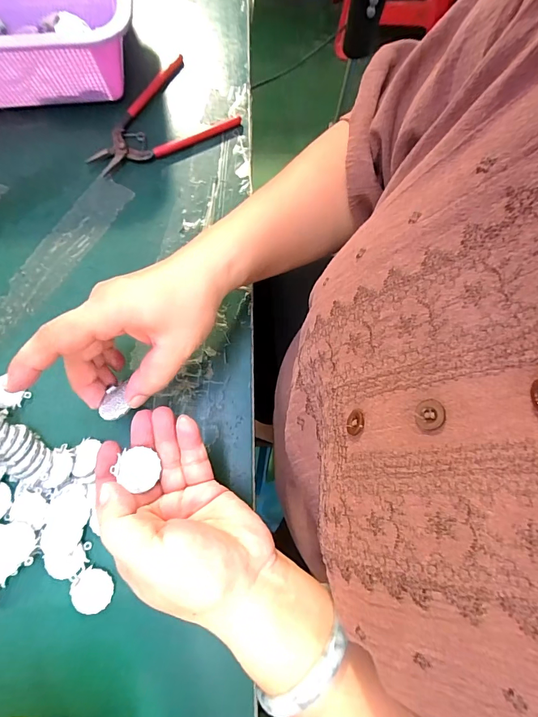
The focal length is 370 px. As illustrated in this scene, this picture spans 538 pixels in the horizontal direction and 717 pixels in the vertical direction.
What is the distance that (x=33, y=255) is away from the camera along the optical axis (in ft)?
1.100

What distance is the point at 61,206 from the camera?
0.350 meters

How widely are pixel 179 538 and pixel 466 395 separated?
15.1 cm

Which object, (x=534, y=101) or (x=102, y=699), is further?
(x=102, y=699)

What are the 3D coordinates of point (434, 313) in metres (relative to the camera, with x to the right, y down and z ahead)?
(0.074, -0.020, 0.165)

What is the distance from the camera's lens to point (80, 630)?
0.255 metres

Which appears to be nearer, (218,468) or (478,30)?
(478,30)

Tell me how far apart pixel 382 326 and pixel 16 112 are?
0.433 m

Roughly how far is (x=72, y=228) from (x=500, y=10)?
13.43 inches

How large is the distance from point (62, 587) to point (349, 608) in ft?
0.689

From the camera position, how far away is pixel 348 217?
291 millimetres

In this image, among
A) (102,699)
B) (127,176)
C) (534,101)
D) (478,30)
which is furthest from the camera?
(127,176)

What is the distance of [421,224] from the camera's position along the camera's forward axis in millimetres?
174

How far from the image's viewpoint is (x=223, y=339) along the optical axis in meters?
0.318

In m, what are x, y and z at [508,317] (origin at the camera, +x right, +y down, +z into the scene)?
(0.094, -0.016, 0.144)

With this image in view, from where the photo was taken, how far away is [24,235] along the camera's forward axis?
345mm

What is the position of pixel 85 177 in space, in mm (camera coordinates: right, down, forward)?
(-177, -175, 357)

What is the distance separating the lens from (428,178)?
0.596 feet

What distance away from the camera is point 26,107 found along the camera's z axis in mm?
371

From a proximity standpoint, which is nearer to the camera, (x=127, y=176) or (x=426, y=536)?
(x=426, y=536)

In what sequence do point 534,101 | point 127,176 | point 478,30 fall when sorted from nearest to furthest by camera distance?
point 534,101
point 478,30
point 127,176

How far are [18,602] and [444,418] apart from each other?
30.9cm

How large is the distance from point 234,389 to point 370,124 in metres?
0.219
